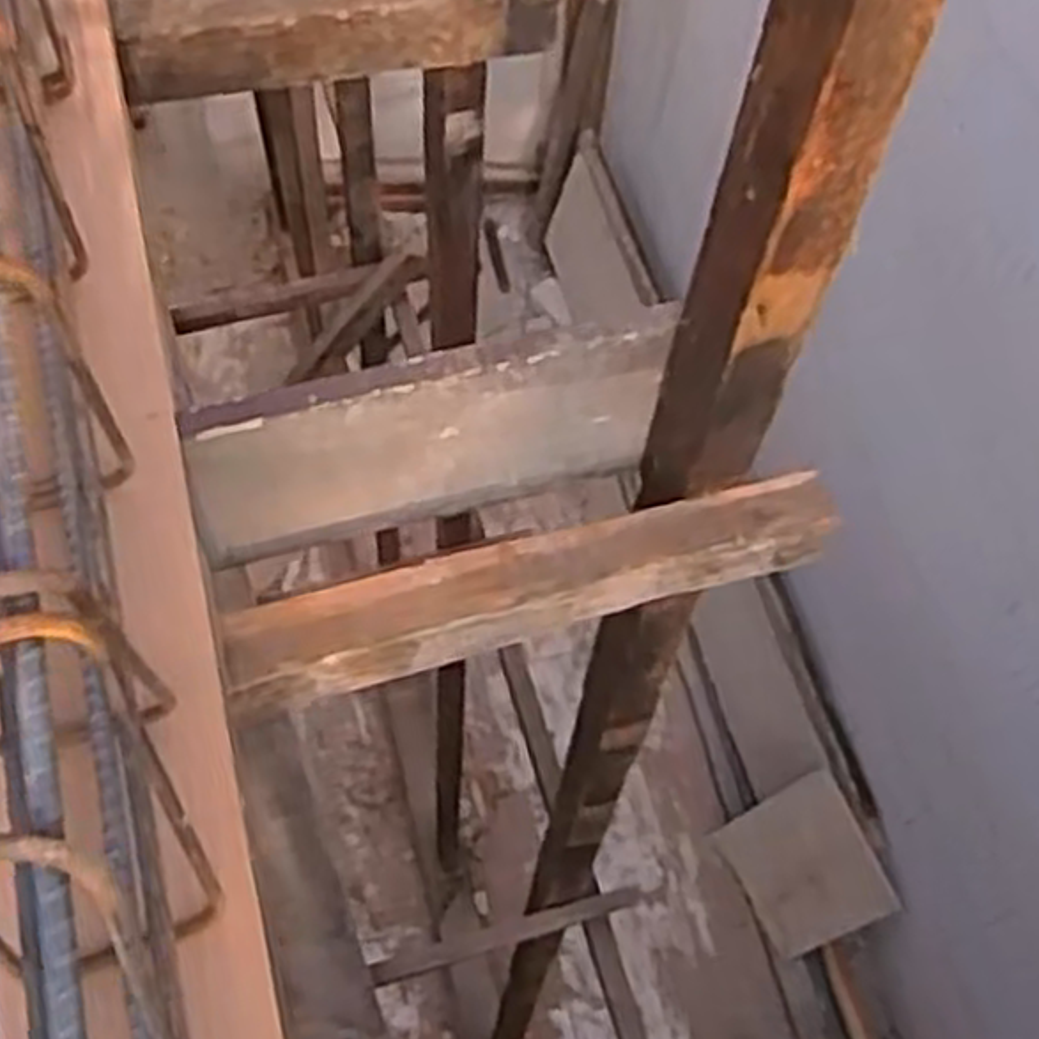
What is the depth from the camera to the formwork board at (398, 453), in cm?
84.0
